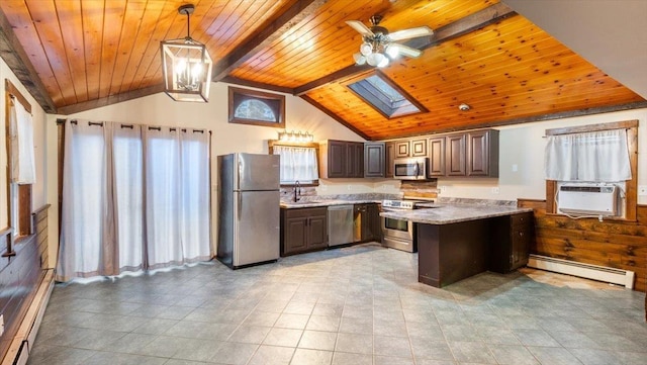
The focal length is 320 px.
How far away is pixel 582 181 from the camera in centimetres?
434

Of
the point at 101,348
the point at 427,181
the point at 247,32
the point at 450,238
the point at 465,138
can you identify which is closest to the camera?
the point at 101,348

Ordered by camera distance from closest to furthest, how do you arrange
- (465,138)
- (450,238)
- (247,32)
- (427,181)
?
(247,32)
(450,238)
(465,138)
(427,181)

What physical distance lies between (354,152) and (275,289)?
11.9 feet

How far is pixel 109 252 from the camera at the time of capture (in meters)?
4.30

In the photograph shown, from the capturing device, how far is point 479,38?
11.6 feet

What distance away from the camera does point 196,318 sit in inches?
121

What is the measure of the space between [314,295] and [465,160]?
3435mm

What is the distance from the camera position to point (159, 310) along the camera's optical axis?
326 centimetres

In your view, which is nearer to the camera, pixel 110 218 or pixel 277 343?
pixel 277 343

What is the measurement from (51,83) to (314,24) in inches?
109

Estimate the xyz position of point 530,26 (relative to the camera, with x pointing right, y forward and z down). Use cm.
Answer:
(206, 316, -155)

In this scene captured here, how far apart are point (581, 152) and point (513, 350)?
323 centimetres

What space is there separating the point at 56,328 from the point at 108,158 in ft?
7.31

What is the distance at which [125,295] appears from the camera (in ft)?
12.0

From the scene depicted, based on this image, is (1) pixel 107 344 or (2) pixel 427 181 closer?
(1) pixel 107 344

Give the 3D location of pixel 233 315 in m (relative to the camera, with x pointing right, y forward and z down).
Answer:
(-0.90, 3.14, 1.33)

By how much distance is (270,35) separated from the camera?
339 cm

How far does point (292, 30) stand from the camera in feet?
12.0

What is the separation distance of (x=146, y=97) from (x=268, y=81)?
6.48 ft

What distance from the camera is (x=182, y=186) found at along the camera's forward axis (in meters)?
4.83

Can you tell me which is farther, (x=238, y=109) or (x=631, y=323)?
(x=238, y=109)

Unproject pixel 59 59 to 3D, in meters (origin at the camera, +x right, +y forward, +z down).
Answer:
(-2.19, 2.62, -1.02)
